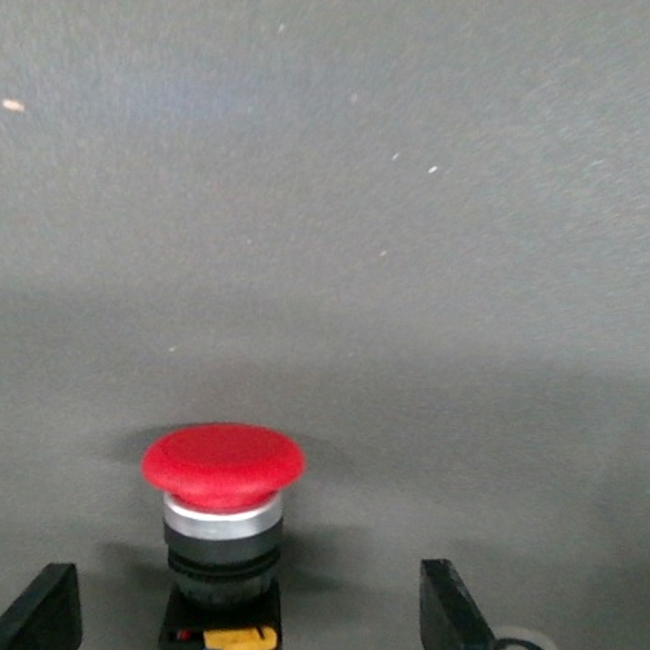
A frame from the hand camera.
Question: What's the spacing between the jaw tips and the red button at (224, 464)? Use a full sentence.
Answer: The red button at (224, 464) sits 51 mm from the gripper's fingertips.

